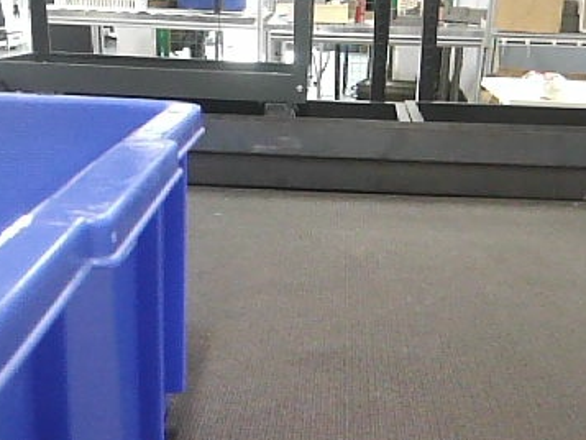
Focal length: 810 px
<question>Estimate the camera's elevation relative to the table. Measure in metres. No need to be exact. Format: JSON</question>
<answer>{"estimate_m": 0.24}</answer>
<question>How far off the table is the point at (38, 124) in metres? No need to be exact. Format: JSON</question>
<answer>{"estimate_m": 0.16}</answer>
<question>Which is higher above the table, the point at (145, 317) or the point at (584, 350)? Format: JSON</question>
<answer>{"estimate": "point at (145, 317)"}</answer>
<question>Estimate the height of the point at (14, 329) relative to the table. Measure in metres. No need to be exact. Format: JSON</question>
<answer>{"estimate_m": 0.17}</answer>
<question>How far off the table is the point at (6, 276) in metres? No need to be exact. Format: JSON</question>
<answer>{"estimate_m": 0.17}</answer>
